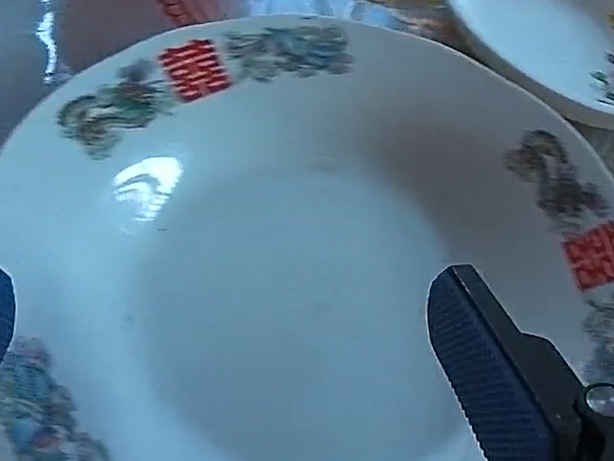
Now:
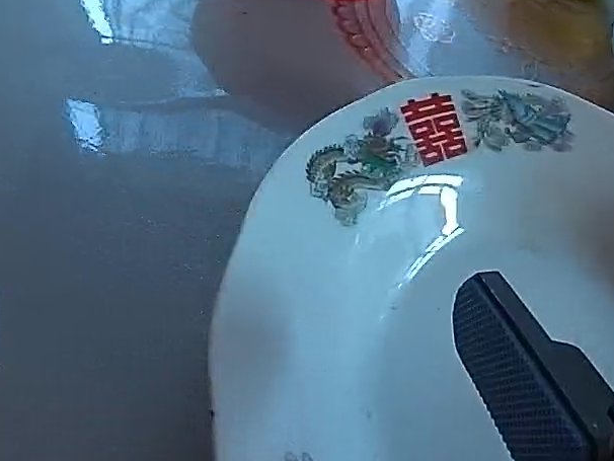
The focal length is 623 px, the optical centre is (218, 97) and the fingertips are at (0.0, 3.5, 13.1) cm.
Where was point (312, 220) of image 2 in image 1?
[61, 157]
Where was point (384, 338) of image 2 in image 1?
[151, 255]
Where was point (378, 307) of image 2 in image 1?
[142, 228]
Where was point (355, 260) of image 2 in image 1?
[109, 188]
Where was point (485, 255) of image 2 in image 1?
[267, 179]
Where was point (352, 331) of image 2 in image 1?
[111, 248]
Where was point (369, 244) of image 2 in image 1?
[125, 173]
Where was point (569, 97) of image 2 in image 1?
[355, 24]
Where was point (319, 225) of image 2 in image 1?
[69, 161]
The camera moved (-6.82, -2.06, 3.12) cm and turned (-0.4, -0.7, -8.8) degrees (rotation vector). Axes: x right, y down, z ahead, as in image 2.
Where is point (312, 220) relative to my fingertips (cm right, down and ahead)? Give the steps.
In image 1: (61, 157)
Lens distortion: small
Without the rotation = (61, 157) rotated by (0.4, 0.7, 8.8) degrees = (62, 128)
Disparity in x = 62 - 312 = -250 px
Pixels from centre = 62 - 218 = -156 px
Depth = (focal length * move right - pixels from centre * move ahead) / disparity = (623 * (-6.82) - (-156) * 3.12) / (-250) = (-4248.86 - (-486.72)) / (-250) = -3762.14 / (-250) = 15.0 cm
Right of the camera = (x - centre x) * depth / focal length = (312 - 218) * 15.0 / 623 = 2.3 cm
Down from the camera = (y - centre y) * depth / focal length = (220 - 97) * 15.0 / 623 = 3.0 cm
From the fingertips = (right, down, depth) - fingertips = (2.3, 3.0, 15.0) - (0.0, 3.5, 13.1) = (2.3, -0.5, 1.9) cm
Would the fingertips close on that exact spot? no
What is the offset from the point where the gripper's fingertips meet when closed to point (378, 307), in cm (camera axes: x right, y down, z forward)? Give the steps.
In image 1: (142, 228)
Lens distortion: large, but it has little effect on this depth
Without the rotation = (142, 228) rotated by (0.4, 0.7, 8.8) degrees = (131, 211)
Disparity in x = 131 - 378 = -247 px
Pixels from centre = 131 - 218 = -87 px
Depth = (focal length * move right - pixels from centre * move ahead) / disparity = (623 * (-6.82) - (-87) * 3.12) / (-247) = (-4248.86 - (-271.44)) / (-247) = -3977.42 / (-247) = 16.1 cm
Right of the camera: about 4.4 cm
Down from the camera: about 5.8 cm
From the fingertips = (right, down, depth) - fingertips = (4.4, 5.8, 16.1) - (0.0, 3.5, 13.1) = (4.4, 2.3, 3.0) cm
Would the fingertips close on that exact spot? no
